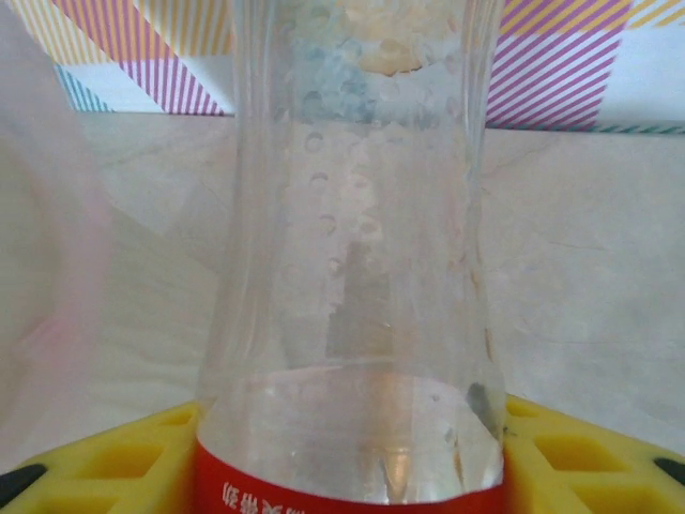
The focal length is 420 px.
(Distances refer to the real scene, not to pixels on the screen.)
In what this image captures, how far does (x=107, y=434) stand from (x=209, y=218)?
0.354 meters

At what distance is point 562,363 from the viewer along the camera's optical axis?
26.4 cm

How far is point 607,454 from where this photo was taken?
0.064 metres

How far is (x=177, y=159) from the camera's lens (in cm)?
45.7

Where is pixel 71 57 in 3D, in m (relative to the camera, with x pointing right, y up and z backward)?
(-0.280, 0.211, -0.437)

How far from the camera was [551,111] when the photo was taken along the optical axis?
1.049 ft

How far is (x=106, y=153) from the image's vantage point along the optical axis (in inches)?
19.96

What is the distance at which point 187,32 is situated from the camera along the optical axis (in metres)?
0.354

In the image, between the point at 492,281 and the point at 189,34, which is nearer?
the point at 492,281

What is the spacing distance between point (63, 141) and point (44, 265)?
499 millimetres

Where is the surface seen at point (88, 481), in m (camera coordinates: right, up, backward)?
(-0.035, -0.031, -0.059)

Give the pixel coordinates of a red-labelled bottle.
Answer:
(353,268)

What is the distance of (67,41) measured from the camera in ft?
1.352

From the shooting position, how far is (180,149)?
46.1cm

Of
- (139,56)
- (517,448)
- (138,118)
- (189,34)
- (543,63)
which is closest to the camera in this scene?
(517,448)

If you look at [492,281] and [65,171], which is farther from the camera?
[65,171]

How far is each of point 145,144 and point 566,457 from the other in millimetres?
520

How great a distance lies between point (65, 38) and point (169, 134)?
0.126 meters
